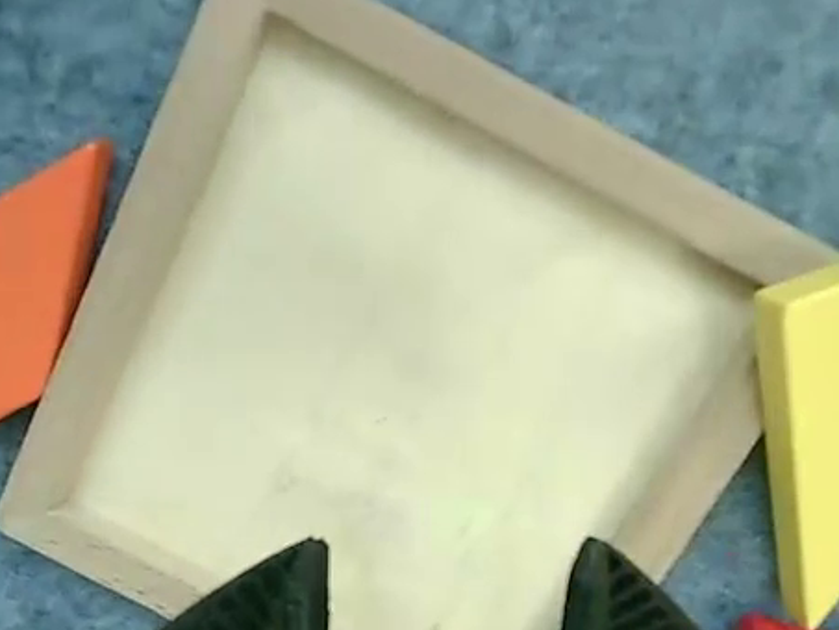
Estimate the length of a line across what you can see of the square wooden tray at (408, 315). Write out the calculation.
Real size: about 12.6 cm
Opposite edges: (114, 228), (697, 524)
Size in pixels = sqrt((697 - 114)^2 + (524 - 228)^2) = 654 px
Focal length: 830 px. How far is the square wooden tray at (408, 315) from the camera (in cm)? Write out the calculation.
Depth = focal length * real size / size in pixels = 830 * 12.6 / 654 = 16.0 cm
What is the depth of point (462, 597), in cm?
17.3
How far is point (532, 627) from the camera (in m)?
0.173
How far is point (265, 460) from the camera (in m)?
0.171
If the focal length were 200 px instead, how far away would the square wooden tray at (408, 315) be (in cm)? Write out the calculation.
Depth = focal length * real size / size in pixels = 200 * 12.6 / 654 = 3.9 cm
